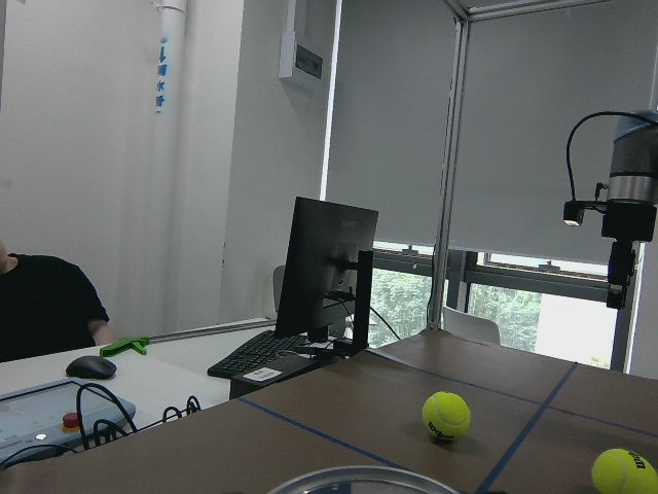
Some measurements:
The depth at the keyboard is 1.4 metres.
Measured from the camera, the closer of the ball seen at (446, 412) and the monitor seen at (327, 273) is the ball.
